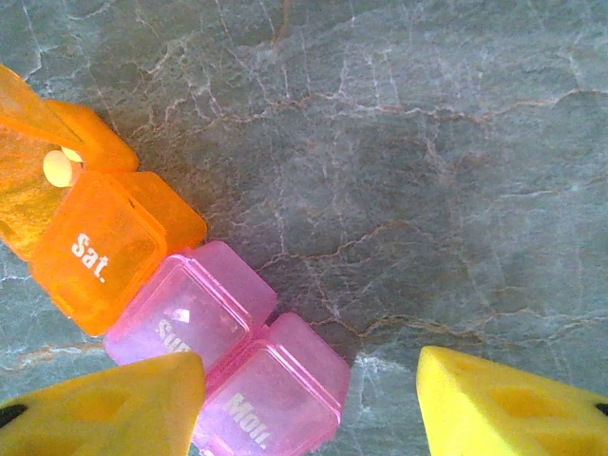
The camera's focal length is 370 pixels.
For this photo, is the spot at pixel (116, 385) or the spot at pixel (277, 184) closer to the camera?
The spot at pixel (116, 385).
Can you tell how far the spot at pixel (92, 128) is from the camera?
About 3.9 in.
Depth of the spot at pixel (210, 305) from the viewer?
About 3.5 in.
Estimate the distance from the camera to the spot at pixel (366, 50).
About 3.5 in.
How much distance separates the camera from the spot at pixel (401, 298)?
About 3.9 in.
